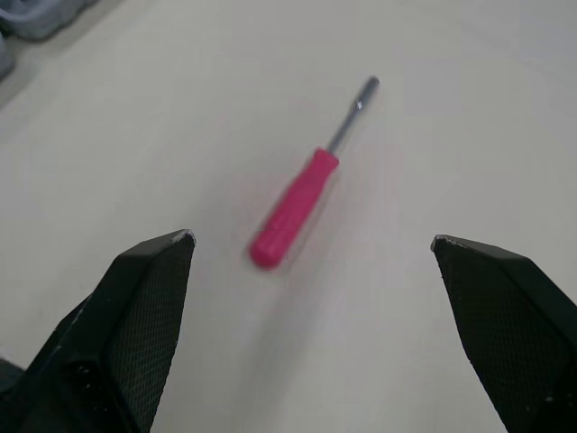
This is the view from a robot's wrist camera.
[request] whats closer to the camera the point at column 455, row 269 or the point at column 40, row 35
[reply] the point at column 455, row 269
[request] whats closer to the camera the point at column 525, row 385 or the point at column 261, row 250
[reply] the point at column 525, row 385
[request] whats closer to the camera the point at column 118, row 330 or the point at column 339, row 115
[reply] the point at column 118, row 330
